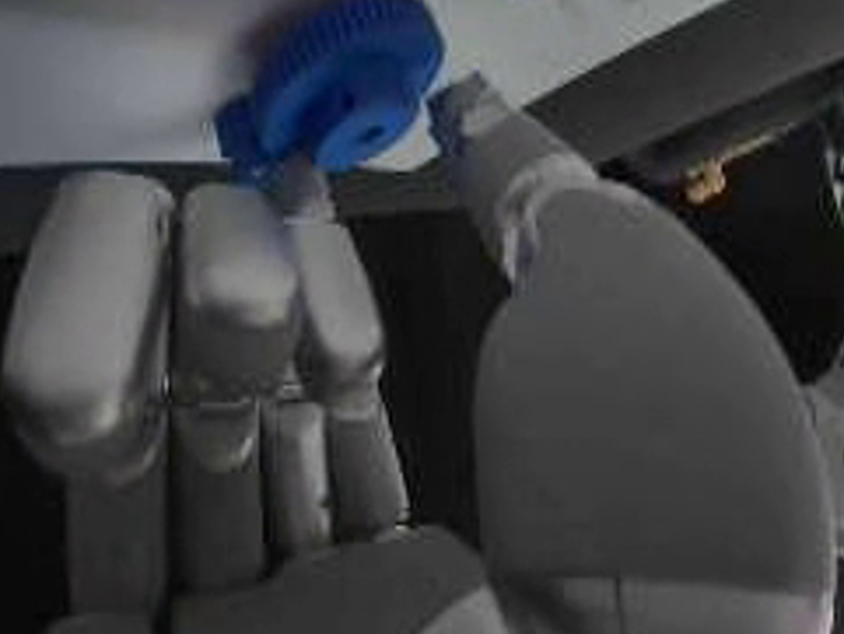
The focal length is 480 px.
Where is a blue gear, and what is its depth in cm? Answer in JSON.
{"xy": [330, 75], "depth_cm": 12.3}
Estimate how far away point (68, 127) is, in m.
0.119
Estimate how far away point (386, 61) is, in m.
0.126
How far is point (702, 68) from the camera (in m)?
0.312
